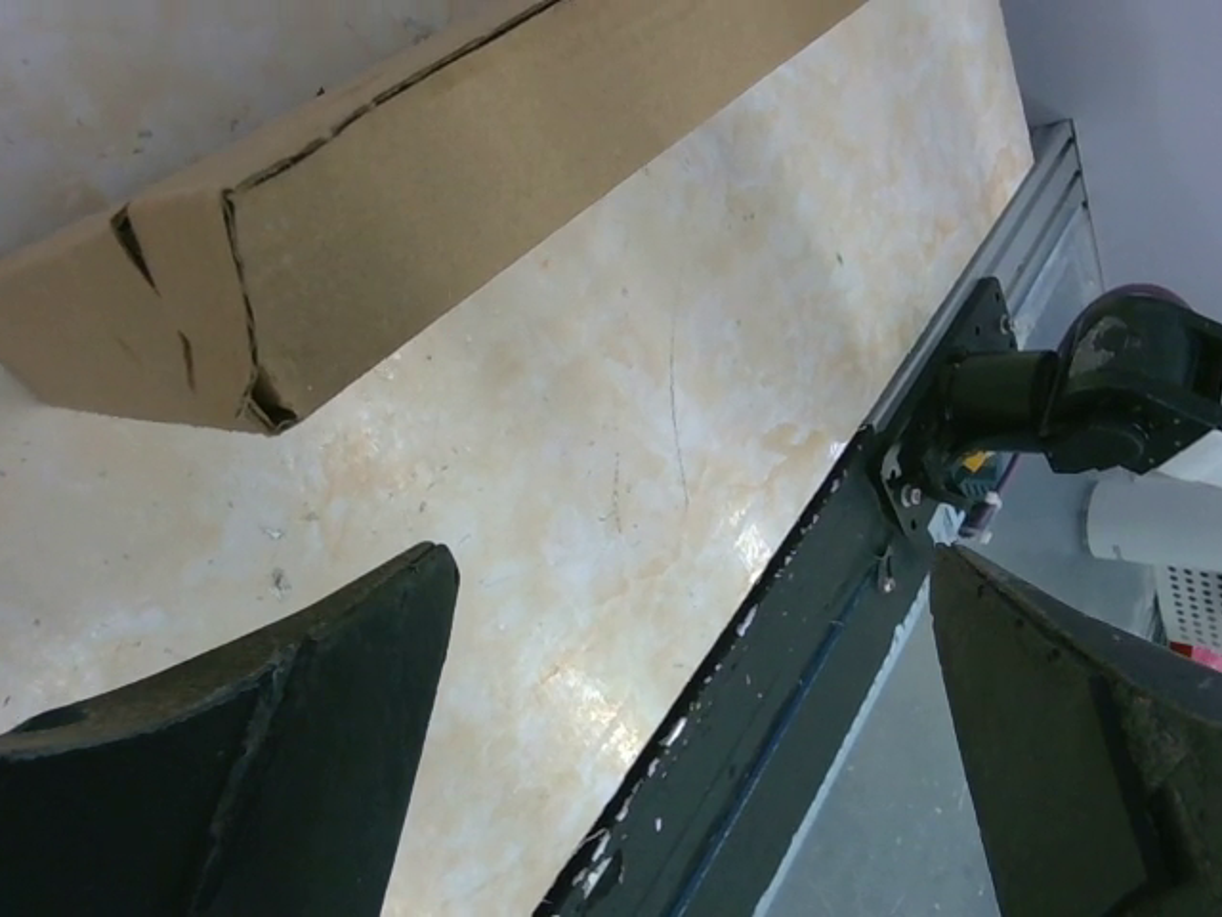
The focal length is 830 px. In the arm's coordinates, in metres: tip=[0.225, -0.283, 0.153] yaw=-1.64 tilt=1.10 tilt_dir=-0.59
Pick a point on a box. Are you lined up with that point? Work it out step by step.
Box: at (218, 300)
Spot straight below the gripper: (359, 523)
Error right in the picture ≈ -0.076 m
Error up in the picture ≈ 0.038 m
Picture right, in the arm's axes = (cos(yaw), sin(yaw)) = (cos(-1.64), sin(-1.64)) = (-0.069, -0.998)
Picture up, in the arm's axes = (-sin(yaw), cos(yaw)) = (0.998, -0.069)
Move = error right × picture right + error up × picture up = -0.076 × (-0.069, -0.998) + 0.038 × (0.998, -0.069) = (0.043, 0.073) m
Target = tip + move = (0.225, -0.283) + (0.043, 0.073) = (0.268, -0.210) m
Length of the move = √(0.043² + 0.073²) = 0.085 m
Lined up (within 0.02 m)? 0.085 ≥ 0.02, so no
